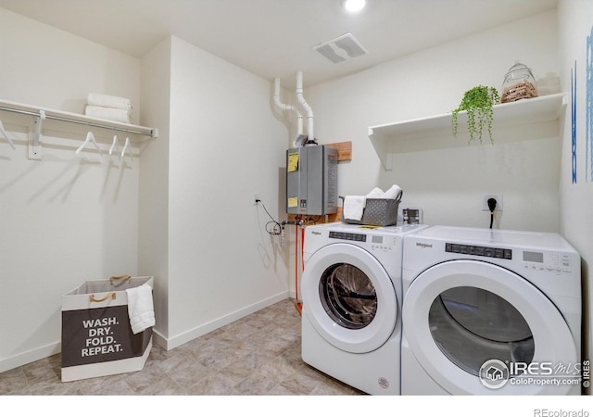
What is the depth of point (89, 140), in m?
1.784
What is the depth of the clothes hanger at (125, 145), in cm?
205.5
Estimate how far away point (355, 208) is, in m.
1.882
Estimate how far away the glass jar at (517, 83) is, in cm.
163.7
